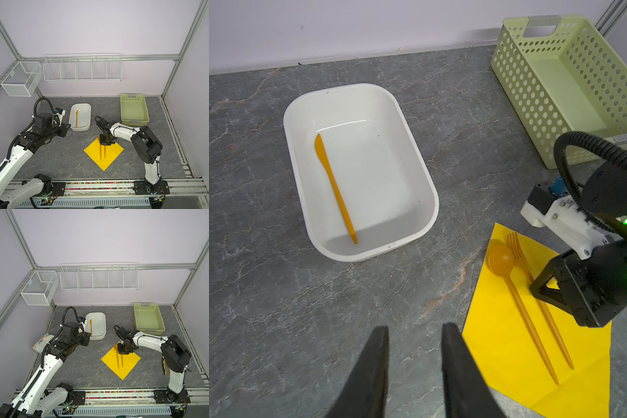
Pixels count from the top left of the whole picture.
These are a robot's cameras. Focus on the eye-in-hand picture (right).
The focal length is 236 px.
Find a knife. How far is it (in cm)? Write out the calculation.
Location: (334, 188)
Edges: (315, 137), (353, 241)
Size in pixels = sqrt((353 - 315)^2 + (241 - 137)^2) = 111 px
True size: about 17.7 cm
Depth = focal length * true size / size in pixels = 236 * 17.7 / 111 = 37.6 cm
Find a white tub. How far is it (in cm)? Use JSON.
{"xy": [380, 173], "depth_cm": 38.1}
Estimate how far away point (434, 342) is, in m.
0.301
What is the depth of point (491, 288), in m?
0.335
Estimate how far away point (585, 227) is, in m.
0.261
